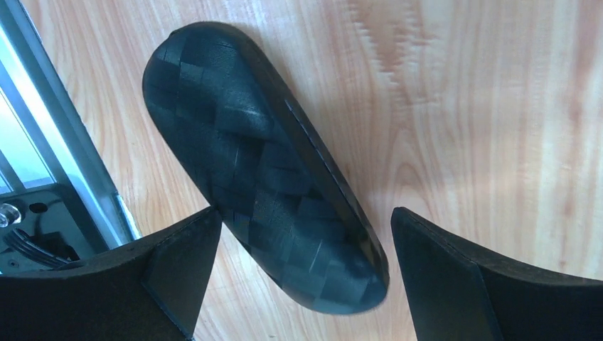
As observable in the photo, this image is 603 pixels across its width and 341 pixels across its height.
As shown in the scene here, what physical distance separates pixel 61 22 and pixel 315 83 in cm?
12.6

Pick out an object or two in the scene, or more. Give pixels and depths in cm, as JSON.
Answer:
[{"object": "black case", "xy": [263, 163], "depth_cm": 12.8}]

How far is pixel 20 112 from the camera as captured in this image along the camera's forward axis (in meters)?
0.16

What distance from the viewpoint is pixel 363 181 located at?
16.9 centimetres

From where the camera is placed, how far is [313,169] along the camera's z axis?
0.13m

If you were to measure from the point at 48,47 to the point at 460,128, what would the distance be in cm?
21.1

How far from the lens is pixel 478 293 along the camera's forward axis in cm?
7.4

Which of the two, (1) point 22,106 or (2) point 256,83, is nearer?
(2) point 256,83

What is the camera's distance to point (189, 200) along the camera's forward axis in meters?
0.18

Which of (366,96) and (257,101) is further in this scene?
(366,96)

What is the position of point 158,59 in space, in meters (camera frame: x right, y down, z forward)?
(-0.060, -0.046, 0.123)

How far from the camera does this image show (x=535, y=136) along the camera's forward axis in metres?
0.15

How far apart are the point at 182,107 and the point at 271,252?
0.07m

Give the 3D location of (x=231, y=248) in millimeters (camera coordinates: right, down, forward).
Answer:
(-47, 47, 192)

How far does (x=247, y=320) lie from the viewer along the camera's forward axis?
21.6cm

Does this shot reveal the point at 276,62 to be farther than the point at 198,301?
Yes

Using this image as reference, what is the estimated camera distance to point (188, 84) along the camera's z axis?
0.405 feet

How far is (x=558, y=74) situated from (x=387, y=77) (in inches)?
3.14
